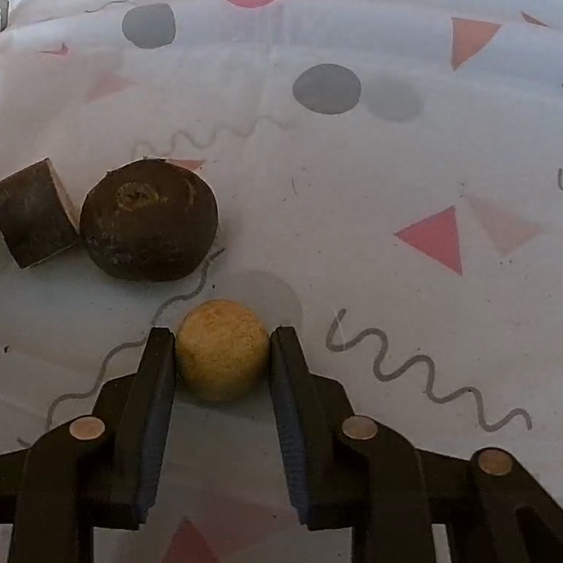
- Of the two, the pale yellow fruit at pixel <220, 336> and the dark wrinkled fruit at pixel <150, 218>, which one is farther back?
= dark wrinkled fruit
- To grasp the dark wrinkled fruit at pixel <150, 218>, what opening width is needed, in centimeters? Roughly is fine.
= 4
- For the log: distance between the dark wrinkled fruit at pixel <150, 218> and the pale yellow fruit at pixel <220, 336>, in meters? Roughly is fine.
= 0.04
